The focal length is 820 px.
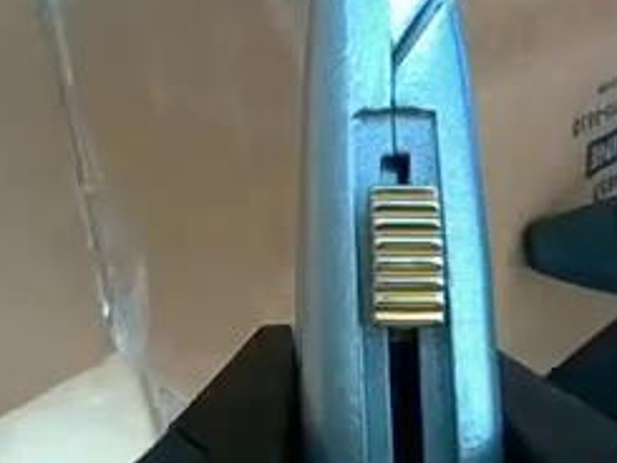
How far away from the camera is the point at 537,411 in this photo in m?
0.08

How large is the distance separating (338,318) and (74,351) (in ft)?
0.53

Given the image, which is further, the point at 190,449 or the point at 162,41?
the point at 162,41

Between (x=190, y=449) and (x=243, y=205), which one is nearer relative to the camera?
(x=190, y=449)

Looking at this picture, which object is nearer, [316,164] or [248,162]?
[316,164]

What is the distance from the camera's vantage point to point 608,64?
0.664 feet

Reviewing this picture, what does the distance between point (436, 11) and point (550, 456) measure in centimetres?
4.6

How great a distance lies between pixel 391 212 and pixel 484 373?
17 mm

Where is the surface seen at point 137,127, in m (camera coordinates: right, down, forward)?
(-0.041, -0.025, 0.192)

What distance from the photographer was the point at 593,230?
192 millimetres

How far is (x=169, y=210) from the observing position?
19.5 centimetres

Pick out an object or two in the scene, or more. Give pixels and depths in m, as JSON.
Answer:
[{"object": "silver cutter", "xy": [389, 217], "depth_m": 0.079}]

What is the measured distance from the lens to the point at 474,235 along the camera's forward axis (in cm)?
8.1

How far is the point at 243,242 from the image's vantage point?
18.0cm

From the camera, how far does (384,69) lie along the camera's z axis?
0.275 ft

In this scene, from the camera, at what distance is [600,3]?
194mm

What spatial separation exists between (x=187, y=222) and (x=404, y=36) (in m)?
0.12

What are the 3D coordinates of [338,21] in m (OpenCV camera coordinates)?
(0.003, -0.022, 0.085)
